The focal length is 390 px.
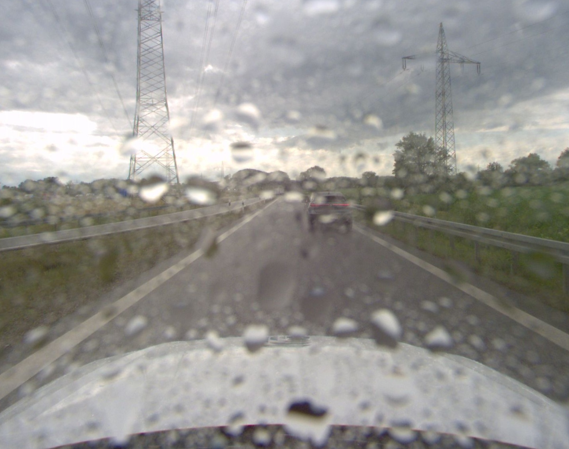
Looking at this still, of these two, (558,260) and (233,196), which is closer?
(558,260)

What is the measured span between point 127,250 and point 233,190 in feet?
58.9

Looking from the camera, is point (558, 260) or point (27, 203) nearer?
point (558, 260)

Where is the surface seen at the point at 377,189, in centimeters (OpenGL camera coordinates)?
(691, 266, -2914)

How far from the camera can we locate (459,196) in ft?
45.6

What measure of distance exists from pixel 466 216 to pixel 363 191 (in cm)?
2160

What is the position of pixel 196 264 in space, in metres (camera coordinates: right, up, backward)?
(-1.85, -0.81, -8.16)

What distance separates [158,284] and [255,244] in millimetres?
5000

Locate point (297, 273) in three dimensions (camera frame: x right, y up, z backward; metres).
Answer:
(0.22, -0.88, -7.26)

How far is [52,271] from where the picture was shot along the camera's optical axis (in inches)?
346

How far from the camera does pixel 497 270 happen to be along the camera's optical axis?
24.8ft

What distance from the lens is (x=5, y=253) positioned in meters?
10.4

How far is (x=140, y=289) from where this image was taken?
6.23 meters

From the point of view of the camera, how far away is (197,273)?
7.37m

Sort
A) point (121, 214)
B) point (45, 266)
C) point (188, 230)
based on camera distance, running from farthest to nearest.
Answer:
point (121, 214) > point (188, 230) > point (45, 266)

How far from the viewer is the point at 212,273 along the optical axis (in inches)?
289

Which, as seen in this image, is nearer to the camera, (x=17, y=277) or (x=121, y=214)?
(x=17, y=277)

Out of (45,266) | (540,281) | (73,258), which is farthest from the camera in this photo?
(73,258)

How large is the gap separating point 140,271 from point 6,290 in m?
2.50

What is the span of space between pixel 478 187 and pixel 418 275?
8193mm

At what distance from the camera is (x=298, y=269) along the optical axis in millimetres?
7702

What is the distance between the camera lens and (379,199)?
29.2 m

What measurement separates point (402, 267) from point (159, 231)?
11.3m
